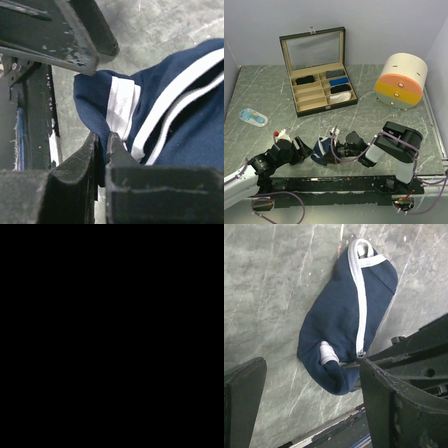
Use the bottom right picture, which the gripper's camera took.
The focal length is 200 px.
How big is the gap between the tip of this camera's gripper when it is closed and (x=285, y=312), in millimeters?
43

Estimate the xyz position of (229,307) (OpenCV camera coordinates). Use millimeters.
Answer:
(-67, -18, 122)

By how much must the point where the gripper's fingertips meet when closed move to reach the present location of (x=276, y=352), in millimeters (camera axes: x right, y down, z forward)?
(-30, -5, 10)

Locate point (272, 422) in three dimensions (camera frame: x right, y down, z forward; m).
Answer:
(-0.056, 0.077, 0.173)

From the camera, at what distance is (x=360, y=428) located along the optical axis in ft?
0.990

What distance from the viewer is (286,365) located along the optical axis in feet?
0.553

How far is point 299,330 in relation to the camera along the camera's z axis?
0.556ft

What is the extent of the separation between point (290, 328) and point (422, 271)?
0.250 metres

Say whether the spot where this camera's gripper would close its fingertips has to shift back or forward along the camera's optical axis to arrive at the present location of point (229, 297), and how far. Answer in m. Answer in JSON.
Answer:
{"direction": "back", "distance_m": 0.027}

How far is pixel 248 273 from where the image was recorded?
4.96 inches

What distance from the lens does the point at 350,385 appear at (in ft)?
0.614

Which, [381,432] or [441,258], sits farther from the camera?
[441,258]

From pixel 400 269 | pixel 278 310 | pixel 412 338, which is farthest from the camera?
pixel 400 269

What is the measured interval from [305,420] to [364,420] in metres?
0.130

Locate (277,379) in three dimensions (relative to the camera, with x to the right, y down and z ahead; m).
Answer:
(-0.049, 0.037, 0.165)

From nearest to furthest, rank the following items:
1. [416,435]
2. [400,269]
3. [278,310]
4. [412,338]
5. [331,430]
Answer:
[416,435] < [278,310] < [412,338] < [331,430] < [400,269]

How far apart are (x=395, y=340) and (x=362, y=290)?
0.318 feet

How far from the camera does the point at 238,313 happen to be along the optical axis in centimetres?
12.8

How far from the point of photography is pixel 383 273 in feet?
0.693

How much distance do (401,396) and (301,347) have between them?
10.9 centimetres

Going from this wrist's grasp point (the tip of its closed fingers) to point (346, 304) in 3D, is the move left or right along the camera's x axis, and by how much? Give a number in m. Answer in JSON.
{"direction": "right", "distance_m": 0.027}

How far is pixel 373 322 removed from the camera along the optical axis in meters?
0.222

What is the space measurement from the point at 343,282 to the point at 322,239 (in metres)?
0.039

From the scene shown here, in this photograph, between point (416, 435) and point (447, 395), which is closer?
point (416, 435)

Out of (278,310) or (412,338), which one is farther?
(412,338)

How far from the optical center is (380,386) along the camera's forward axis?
9.8cm

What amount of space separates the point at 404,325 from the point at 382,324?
70mm
